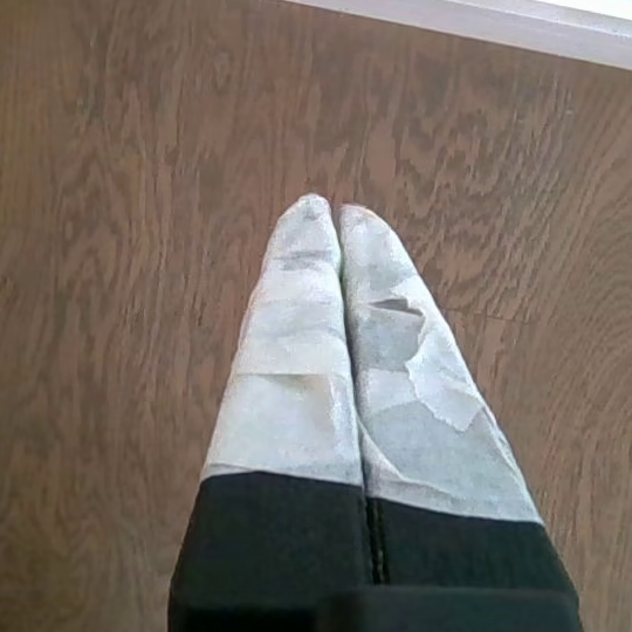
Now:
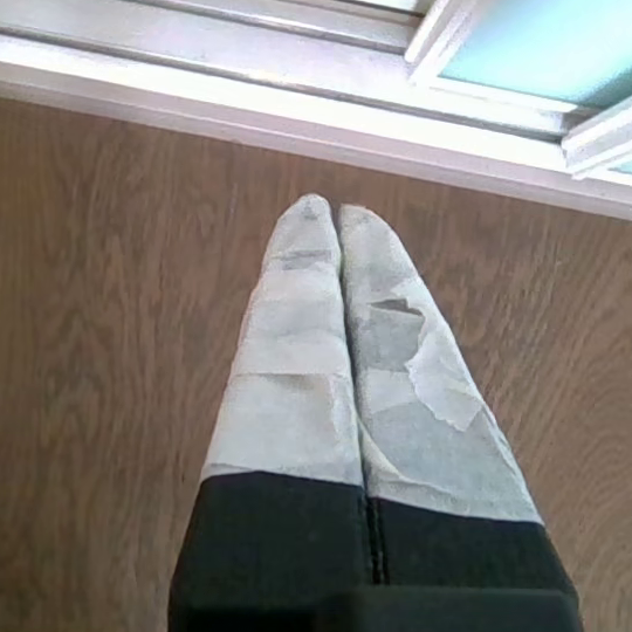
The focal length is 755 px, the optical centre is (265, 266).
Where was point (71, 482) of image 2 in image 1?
[90, 326]
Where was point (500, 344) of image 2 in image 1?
[512, 191]
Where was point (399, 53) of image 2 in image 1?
out of view
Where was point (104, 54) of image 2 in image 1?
out of view
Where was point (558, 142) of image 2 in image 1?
out of view
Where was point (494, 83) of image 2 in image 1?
out of view
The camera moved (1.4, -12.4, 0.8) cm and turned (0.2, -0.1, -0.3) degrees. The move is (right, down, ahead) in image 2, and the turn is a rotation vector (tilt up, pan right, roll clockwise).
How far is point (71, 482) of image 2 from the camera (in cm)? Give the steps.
Match in image 1: (90, 326)
Lens distortion: small
Corrected for the turn = (90, 326) rotated by (-0.2, 0.1, 0.3) degrees = (91, 328)
Parallax in y = 328 - 482 = -154 px
Pixels from centre = 328 - 266 = 62 px
Depth = (focal length · move down - pixels from centre · move ahead) / parallax = (755 · (-12.4) - 62 · 0.8) / (-154) = (-9362 - 49.6) / (-154) = -9411.6 / (-154) = 61.1 cm
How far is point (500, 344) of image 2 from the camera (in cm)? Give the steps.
Match in image 1: (512, 191)
Lens distortion: small
Corrected for the turn = (512, 191) rotated by (-0.2, 0.1, 0.3) degrees = (514, 195)
Parallax in y = 195 - 344 = -149 px
Pixels from centre = 195 - 266 = -71 px
Depth = (focal length · move down - pixels from centre · move ahead) / parallax = (755 · (-12.4) - (-71) · 0.8) / (-149) = (-9362 - (-56.8)) / (-149) = -9305.2 / (-149) = 62.5 cm
